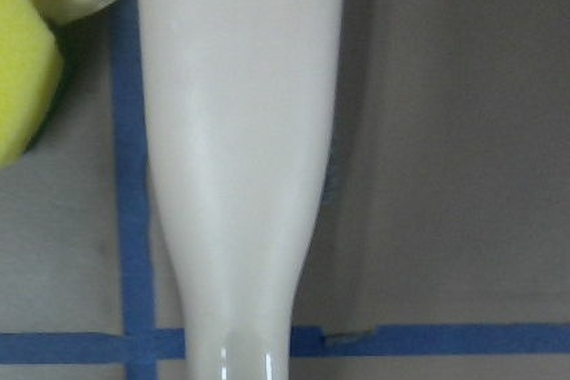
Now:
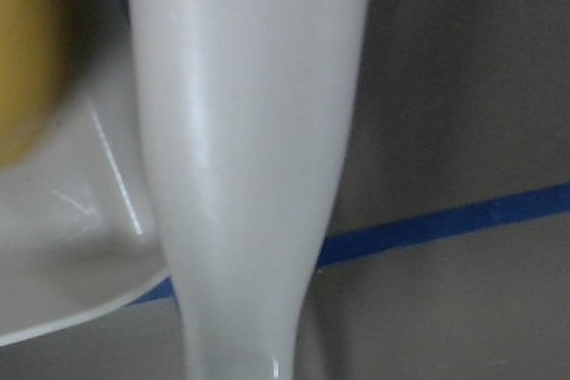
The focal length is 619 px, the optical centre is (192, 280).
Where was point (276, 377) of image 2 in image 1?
moved
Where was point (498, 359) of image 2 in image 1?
out of view
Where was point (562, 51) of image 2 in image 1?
out of view
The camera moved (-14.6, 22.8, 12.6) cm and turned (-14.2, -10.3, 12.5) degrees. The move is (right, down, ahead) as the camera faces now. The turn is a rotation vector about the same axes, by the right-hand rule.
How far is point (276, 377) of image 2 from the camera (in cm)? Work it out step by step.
In image 1: it moved, so can't triangulate
Depth by eye ≈ 12.1 cm
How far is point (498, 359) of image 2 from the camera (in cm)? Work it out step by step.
In image 1: out of view, so can't triangulate
Depth by eye ≈ 22.2 cm
